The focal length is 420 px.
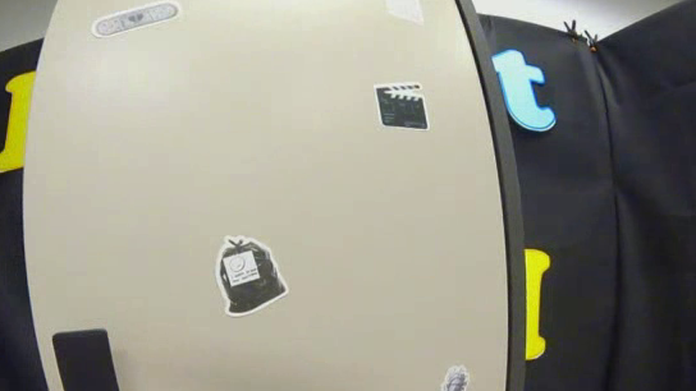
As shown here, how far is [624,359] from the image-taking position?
0.88 meters

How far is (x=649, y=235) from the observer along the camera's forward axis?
881 mm

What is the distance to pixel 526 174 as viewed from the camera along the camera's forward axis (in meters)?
0.97

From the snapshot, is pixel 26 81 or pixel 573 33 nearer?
pixel 26 81

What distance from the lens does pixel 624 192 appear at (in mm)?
973

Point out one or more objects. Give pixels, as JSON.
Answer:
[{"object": "shoe cabinet door", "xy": [261, 291]}]

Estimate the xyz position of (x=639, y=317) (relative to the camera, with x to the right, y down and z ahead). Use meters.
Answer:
(0.783, 0.315, 0.875)

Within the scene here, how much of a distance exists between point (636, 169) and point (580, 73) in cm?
35.0

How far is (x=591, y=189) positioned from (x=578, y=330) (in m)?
0.42

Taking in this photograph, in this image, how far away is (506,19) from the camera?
1049 mm

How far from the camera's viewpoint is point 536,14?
3.553 feet

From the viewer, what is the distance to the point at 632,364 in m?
0.85

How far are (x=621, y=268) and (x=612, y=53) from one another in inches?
28.11

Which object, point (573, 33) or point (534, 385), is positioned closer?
point (534, 385)

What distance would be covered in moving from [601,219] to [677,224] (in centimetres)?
22.6

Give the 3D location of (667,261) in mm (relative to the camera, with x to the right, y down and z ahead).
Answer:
(797, 129, 813)

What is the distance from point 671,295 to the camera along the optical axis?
2.571 ft

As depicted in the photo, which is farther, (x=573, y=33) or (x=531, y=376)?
(x=573, y=33)
